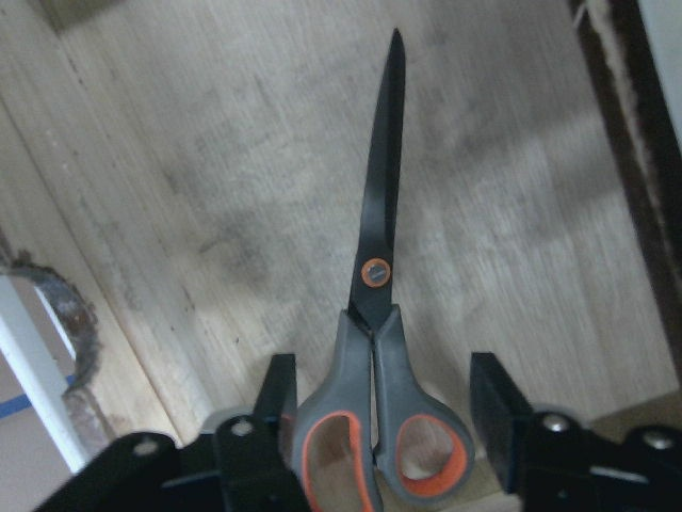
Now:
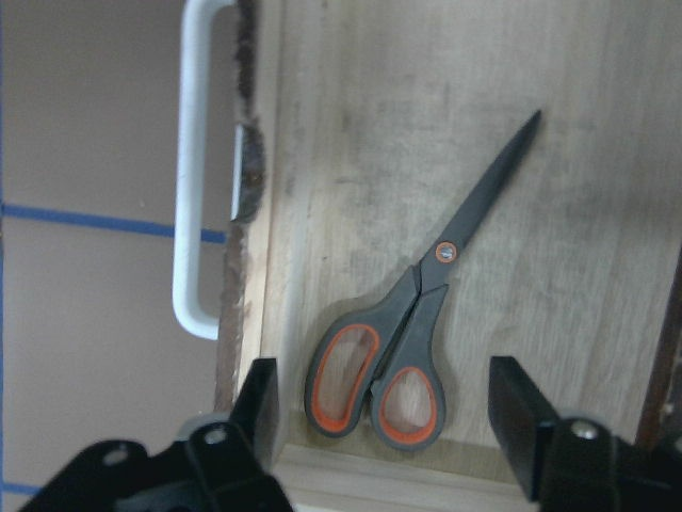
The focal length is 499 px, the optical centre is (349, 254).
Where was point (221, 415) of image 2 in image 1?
on the gripper
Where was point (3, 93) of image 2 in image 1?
out of view
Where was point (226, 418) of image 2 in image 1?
on the gripper
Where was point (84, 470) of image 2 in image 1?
on the gripper
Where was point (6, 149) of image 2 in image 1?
out of view
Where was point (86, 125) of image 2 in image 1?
out of view
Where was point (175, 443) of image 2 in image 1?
on the gripper
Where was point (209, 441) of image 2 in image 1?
on the gripper
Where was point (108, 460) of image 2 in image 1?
on the gripper
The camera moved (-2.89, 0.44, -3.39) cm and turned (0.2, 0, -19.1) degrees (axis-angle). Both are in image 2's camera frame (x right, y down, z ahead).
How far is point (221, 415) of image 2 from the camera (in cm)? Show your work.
In image 1: it moves with the camera, so can't triangulate
Estimated depth ≈ 11.0 cm
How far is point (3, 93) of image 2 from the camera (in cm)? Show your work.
In image 1: out of view, so can't triangulate
Estimated depth ≈ 33.7 cm
